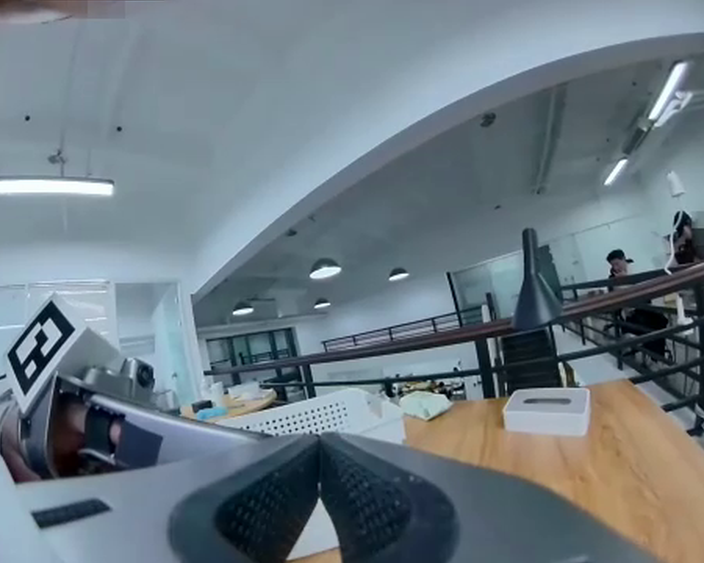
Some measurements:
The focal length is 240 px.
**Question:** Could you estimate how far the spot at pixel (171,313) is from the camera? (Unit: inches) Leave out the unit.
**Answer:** 117.7

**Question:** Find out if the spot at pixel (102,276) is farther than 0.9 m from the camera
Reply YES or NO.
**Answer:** YES.

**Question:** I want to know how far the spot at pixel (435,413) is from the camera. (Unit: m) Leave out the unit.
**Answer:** 0.690

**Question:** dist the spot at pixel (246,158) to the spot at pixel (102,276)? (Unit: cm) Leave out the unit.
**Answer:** 230.8

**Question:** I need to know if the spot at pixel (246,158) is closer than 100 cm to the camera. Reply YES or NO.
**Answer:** NO.

